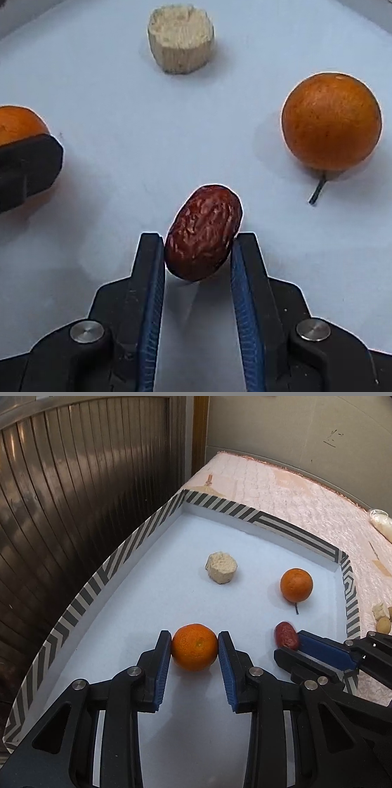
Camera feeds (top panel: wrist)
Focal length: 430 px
How long is the red date at (203, 231) in actual size?
(a) 1.0 cm
(b) 2.9 cm
(c) 1.7 cm
b
Is the red date at (203, 231) more than 3.1 cm in width?
(a) Yes
(b) No
b
